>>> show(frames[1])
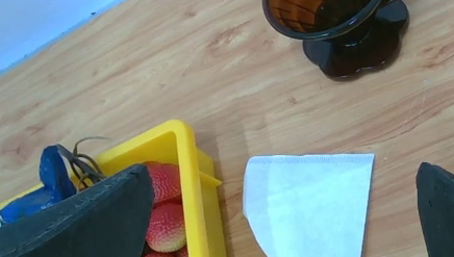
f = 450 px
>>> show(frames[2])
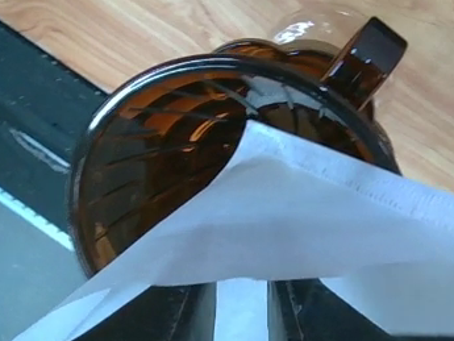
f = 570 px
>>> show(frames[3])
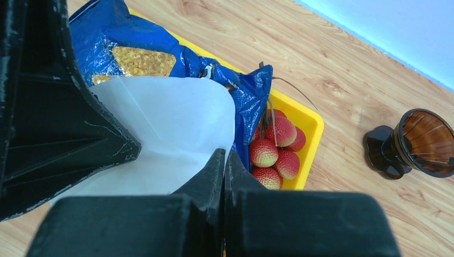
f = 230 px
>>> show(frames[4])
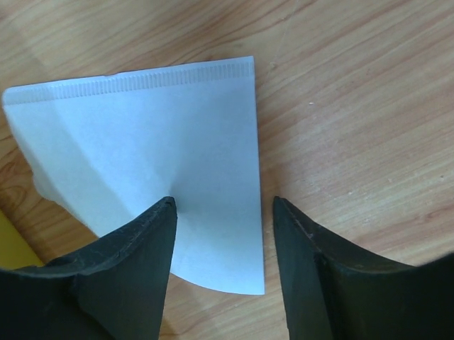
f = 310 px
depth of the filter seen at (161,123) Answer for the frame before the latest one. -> 15.5 centimeters
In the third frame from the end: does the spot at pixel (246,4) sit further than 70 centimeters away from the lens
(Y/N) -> N
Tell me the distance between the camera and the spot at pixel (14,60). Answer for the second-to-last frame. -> 6.1 centimeters
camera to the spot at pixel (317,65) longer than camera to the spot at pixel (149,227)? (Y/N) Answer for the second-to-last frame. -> Y
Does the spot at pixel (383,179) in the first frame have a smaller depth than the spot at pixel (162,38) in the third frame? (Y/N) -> N
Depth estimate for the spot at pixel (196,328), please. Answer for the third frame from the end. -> 10.4 centimeters
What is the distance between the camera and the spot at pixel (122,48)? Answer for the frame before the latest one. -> 23.6 centimeters
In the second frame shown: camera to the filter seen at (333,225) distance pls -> 13.3 centimeters
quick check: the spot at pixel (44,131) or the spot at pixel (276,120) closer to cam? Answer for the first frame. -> the spot at pixel (276,120)
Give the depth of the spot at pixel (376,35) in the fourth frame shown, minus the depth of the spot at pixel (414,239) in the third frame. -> -24.4 centimeters
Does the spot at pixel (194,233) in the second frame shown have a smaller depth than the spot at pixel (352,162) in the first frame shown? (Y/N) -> Y
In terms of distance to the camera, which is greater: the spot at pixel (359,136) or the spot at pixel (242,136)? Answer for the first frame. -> the spot at pixel (242,136)
